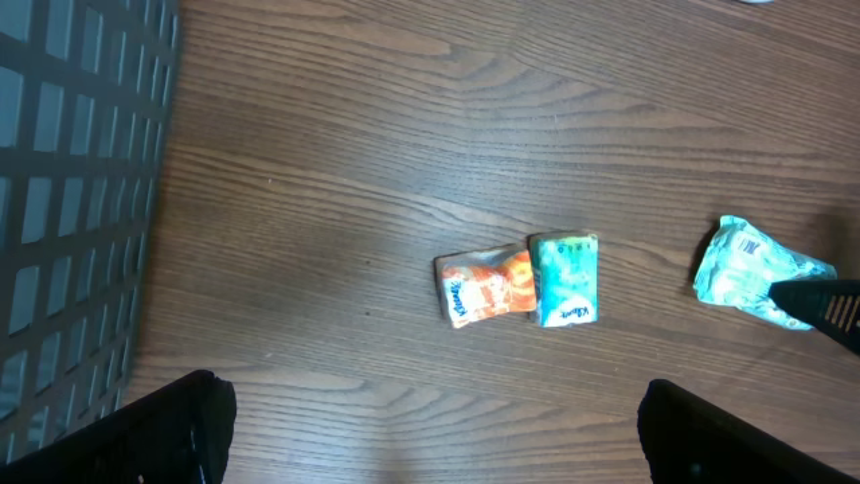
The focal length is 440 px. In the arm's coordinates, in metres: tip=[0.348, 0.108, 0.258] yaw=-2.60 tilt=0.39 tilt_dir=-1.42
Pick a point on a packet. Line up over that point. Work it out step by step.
Packet: at (485, 280)
Going straight down, the gripper lands at: (379, 251)
Offset right in the picture ≈ 0.081 m
Offset up in the picture ≈ -0.019 m
Picture right, in the arm's axes = (cos(yaw), sin(yaw)) = (cos(-2.60), sin(-2.60)) = (-0.857, -0.516)
Picture up, in the arm's axes = (-sin(yaw), cos(yaw)) = (0.516, -0.857)
Move = offset right × picture right + offset up × picture up = 0.081 × (-0.857, -0.516) + (-0.019) × (0.516, -0.857) = (-0.079, -0.026) m
Goal = tip + move = (0.348, 0.108) + (-0.079, -0.026) = (0.269, 0.082) m
Length of the move = √((-0.079)² + (-0.026)²) = 0.083 m
Lined up to begin with (within 0.02 m)? 0.083 ≥ 0.02, so no
